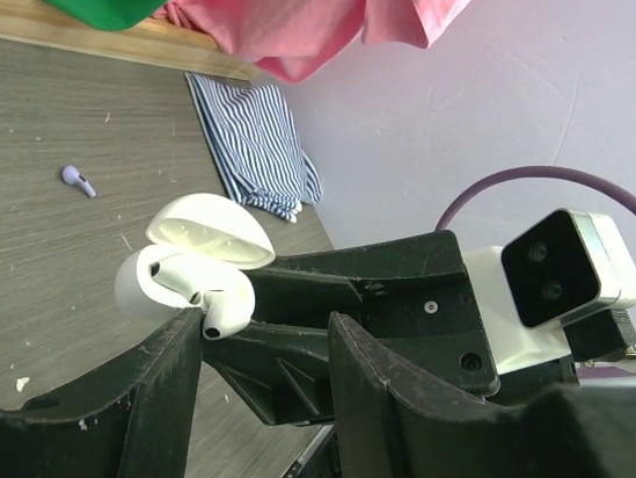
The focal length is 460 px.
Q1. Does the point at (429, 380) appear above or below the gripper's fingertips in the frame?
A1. The point at (429, 380) appears below the gripper's fingertips in the frame.

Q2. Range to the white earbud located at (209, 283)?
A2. I'd estimate 144 millimeters.

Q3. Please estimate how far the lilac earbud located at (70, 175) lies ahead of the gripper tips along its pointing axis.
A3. 216 millimeters from the fingertips.

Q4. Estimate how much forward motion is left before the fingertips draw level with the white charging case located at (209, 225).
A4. Approximately 17 millimeters.

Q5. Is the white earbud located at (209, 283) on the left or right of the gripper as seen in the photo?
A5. From what I can see, left.

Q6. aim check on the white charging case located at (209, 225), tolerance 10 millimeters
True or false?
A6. False.

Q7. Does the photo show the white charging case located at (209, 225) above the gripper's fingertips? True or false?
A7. True.

